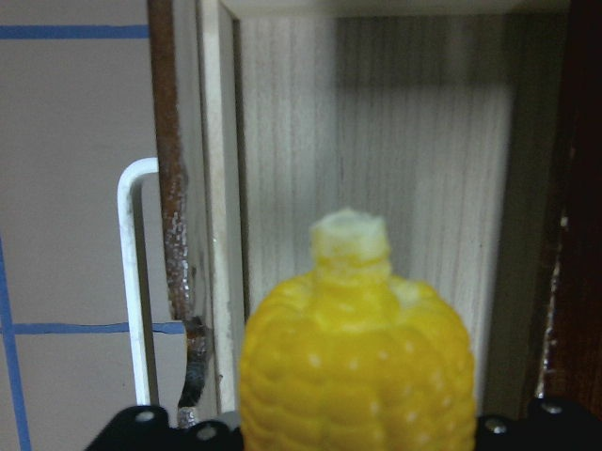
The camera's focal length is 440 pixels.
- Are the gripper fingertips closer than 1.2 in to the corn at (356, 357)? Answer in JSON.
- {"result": false}
